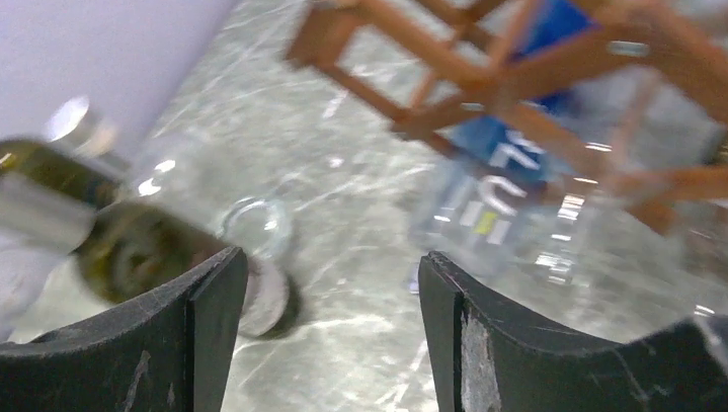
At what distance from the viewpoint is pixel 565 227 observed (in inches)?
9.15

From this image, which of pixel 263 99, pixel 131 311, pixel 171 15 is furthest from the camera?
pixel 171 15

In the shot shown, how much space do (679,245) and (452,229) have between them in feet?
0.595

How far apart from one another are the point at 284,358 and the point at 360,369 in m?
0.080

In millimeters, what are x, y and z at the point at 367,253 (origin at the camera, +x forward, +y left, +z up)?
(429, -2, -46)

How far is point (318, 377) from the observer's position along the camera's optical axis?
398 millimetres

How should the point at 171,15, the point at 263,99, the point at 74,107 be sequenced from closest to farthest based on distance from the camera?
the point at 74,107 → the point at 263,99 → the point at 171,15

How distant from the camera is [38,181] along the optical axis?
362 millimetres

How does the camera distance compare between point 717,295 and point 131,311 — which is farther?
point 717,295

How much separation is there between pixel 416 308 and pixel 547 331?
12.56 inches

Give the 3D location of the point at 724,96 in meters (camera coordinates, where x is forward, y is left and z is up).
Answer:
(0.180, -0.145, 0.044)

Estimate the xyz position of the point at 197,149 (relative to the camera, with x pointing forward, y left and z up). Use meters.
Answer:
(0.371, 0.142, 0.048)

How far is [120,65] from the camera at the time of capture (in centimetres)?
60.0

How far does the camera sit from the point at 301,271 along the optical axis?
0.448m

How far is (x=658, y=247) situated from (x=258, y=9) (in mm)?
595

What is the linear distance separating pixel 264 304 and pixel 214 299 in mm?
265

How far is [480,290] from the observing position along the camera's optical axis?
105 millimetres

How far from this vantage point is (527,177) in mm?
315

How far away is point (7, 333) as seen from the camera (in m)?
0.596

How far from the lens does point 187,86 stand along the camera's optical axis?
0.645m

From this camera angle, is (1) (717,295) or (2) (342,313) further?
(2) (342,313)

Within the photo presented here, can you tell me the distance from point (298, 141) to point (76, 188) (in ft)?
0.766

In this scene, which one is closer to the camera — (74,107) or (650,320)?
(74,107)
